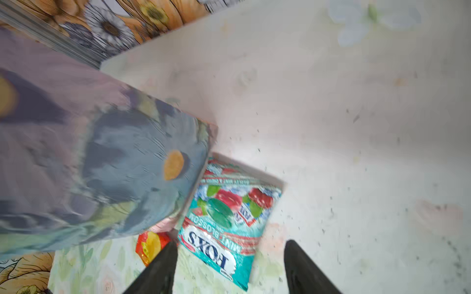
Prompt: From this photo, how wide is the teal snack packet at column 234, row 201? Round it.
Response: My estimate is 12 cm.

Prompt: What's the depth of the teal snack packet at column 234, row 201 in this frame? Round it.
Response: About 24 cm from the camera.

